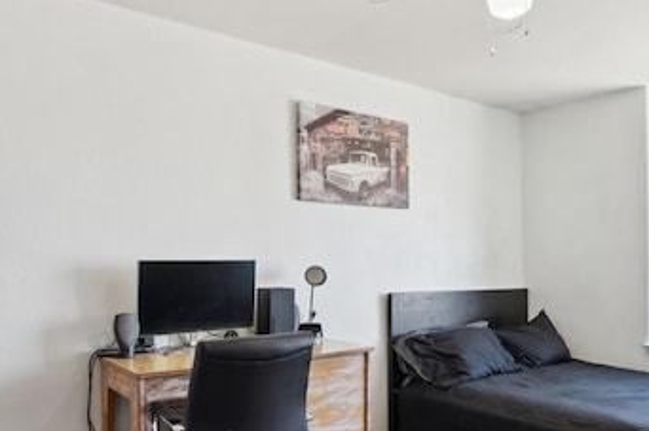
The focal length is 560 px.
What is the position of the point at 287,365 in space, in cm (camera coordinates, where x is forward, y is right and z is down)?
(218, -14, 60)

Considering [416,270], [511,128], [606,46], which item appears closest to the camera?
[606,46]

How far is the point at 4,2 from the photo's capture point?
2673mm

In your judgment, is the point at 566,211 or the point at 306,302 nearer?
the point at 306,302

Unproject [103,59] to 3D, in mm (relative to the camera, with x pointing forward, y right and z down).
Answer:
(2888, -1068, -746)

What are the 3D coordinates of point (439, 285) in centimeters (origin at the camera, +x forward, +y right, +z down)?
(408, 87, 53)

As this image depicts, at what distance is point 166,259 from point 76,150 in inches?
26.2

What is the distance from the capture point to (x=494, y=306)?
4307 mm

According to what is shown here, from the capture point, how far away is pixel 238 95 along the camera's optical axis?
10.8ft

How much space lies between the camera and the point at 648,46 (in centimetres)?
319

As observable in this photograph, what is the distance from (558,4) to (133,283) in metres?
2.50

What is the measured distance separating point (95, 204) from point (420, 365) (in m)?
2.15

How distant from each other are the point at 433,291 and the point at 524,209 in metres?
1.31

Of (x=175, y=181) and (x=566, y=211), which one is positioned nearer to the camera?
(x=175, y=181)

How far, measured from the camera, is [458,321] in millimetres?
4069

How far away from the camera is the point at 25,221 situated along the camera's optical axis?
104 inches

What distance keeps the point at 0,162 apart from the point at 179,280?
3.03ft

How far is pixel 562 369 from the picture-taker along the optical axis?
3.75m

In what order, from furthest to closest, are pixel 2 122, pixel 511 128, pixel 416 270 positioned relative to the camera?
1. pixel 511 128
2. pixel 416 270
3. pixel 2 122

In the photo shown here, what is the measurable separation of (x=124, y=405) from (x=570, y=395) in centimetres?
238

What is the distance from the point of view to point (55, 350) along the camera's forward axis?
265 centimetres

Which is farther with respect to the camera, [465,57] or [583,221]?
[583,221]

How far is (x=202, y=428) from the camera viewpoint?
205 cm
